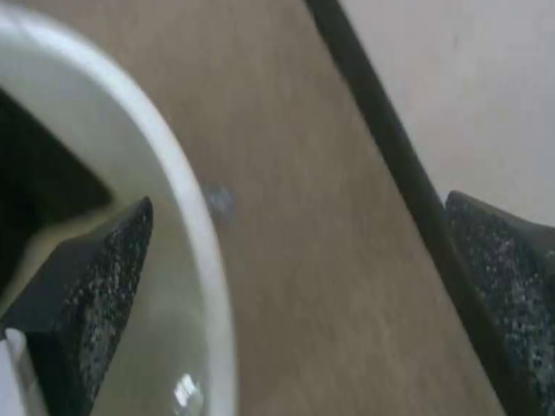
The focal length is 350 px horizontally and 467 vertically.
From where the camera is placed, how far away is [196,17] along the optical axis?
45.2cm

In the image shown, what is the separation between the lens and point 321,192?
0.414 metres

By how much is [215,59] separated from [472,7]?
0.968 ft

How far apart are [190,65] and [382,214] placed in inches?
10.83

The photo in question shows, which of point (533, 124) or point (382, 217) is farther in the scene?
point (382, 217)

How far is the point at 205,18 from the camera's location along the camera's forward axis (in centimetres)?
45.4

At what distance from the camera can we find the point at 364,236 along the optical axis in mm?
404

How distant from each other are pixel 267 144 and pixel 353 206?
118 millimetres

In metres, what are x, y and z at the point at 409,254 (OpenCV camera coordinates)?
(0.150, 0.040, 0.402)

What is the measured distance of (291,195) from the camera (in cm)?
41.6

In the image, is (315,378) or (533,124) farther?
(315,378)

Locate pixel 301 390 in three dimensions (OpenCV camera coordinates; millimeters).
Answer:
(25, 146, 374)

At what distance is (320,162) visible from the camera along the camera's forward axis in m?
0.423

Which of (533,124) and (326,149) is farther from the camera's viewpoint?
(326,149)

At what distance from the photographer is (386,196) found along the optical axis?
0.413 meters

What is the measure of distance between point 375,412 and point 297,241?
0.158 metres

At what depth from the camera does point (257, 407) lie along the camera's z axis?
0.369 metres

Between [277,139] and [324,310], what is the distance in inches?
6.41

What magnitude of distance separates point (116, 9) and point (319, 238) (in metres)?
0.348

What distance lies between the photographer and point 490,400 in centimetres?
38.2

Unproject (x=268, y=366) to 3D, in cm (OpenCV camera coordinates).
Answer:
(-1.0, 12.8, 37.7)
